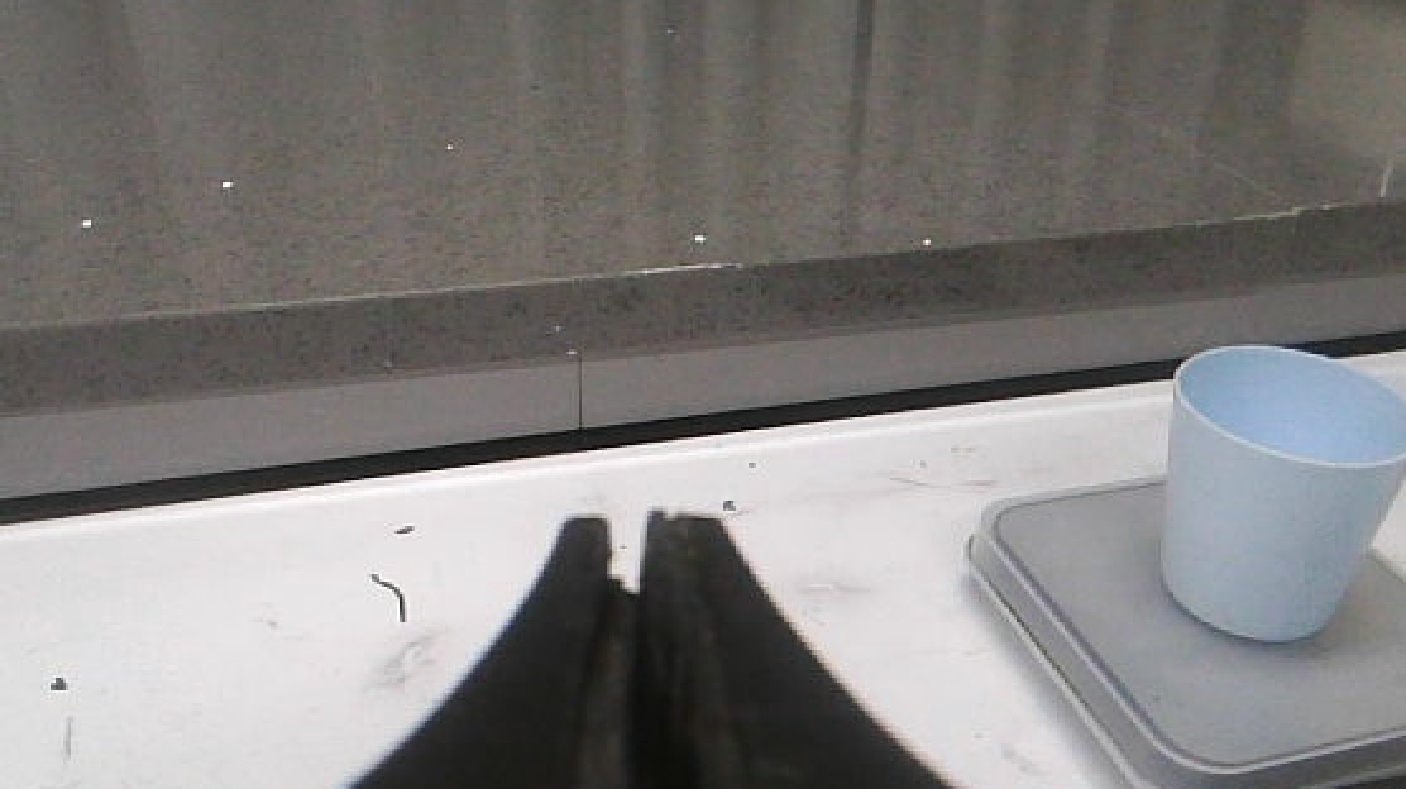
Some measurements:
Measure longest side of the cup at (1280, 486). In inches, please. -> 4.0 in
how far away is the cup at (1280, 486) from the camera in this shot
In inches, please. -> 15.6 in
